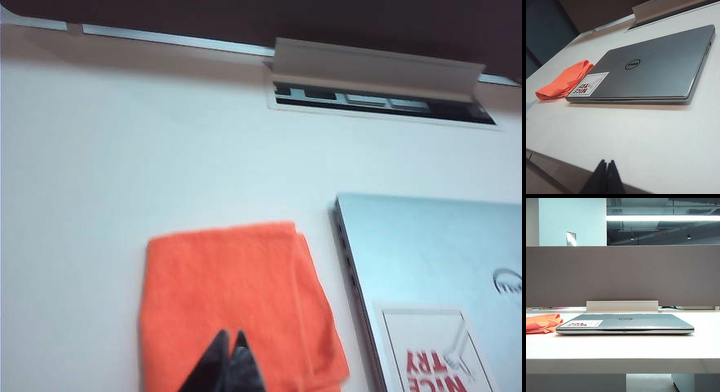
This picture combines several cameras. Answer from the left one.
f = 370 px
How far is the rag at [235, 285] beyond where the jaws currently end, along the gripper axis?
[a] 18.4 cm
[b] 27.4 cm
a
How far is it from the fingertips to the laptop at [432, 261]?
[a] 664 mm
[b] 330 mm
b
